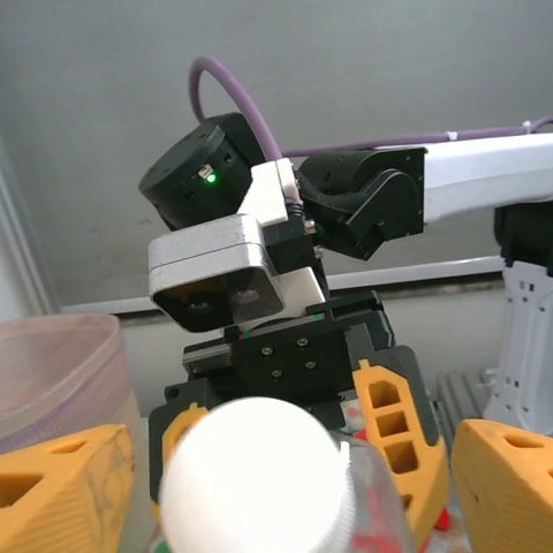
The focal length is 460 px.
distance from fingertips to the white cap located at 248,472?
1.6 centimetres
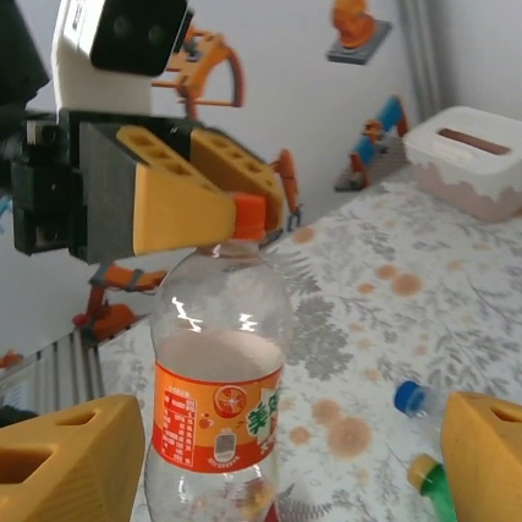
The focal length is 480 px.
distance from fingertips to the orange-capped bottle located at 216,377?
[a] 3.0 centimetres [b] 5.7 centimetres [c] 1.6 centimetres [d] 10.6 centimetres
[d] 10.6 centimetres
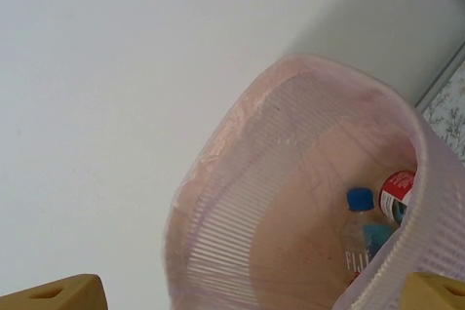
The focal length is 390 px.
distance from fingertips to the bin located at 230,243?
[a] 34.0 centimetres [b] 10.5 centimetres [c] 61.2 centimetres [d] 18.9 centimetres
[a] 34.0 centimetres
